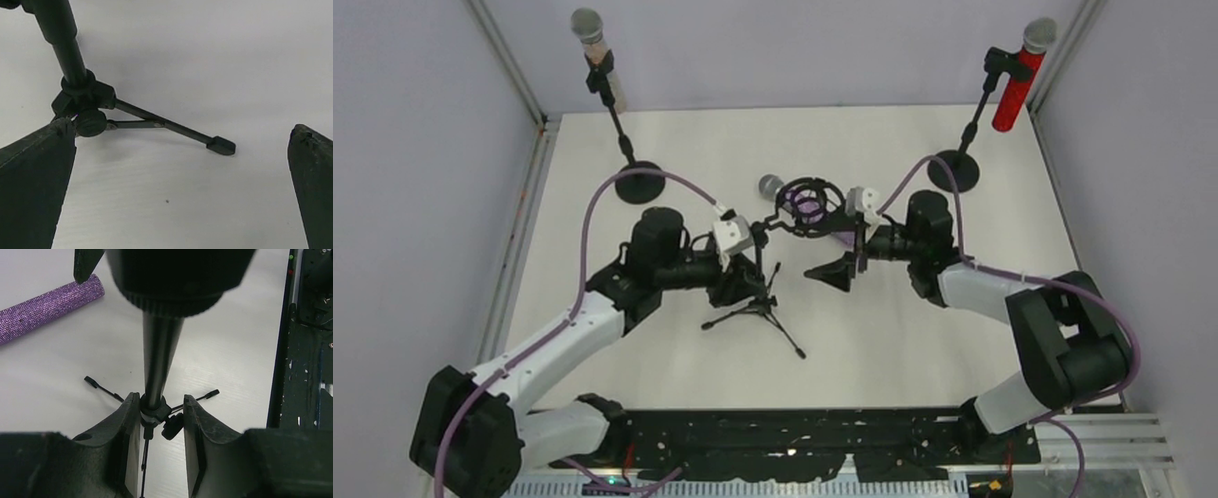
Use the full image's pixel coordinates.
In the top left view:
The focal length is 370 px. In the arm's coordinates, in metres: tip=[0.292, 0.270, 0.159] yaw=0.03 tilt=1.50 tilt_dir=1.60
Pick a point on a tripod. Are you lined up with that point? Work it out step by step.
Tripod: at (86, 110)
Going straight down, the gripper lands at: (168, 227)
Error right in the picture: about -0.059 m
Error up in the picture: about 0.060 m
Picture right, in the arm's axes = (cos(yaw), sin(yaw)) = (cos(0.03), sin(0.03)) = (1.000, 0.030)
Picture up, in the arm's axes = (-sin(yaw), cos(yaw)) = (-0.030, 1.000)
Move = error right * picture right + error up * picture up = -0.059 * (1.000, 0.030) + 0.060 * (-0.030, 1.000) = (-0.061, 0.058) m
Goal = tip + move = (0.292, 0.270) + (-0.061, 0.058) = (0.231, 0.328) m
Distance to move = sqrt((-0.061)^2 + 0.058^2) = 0.084 m
Lined up (within 0.02 m)? 0.084 >= 0.02, so no
